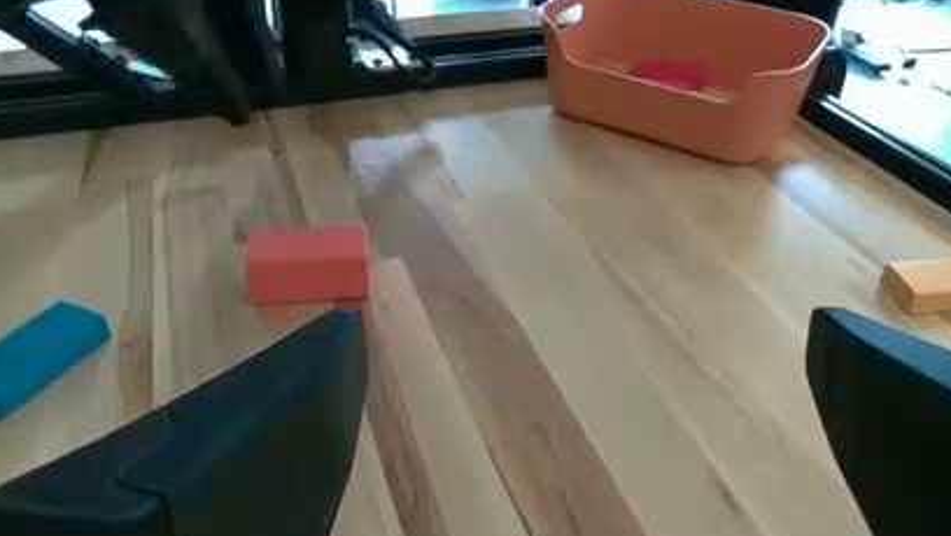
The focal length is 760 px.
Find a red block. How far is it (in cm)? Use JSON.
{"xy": [308, 266], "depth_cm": 38.7}
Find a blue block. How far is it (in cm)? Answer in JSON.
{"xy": [26, 360], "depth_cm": 33.6}
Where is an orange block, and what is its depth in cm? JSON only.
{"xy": [942, 283], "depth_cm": 41.6}
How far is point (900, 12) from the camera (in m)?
3.777
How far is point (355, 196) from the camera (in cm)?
48.7
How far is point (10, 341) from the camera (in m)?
0.342
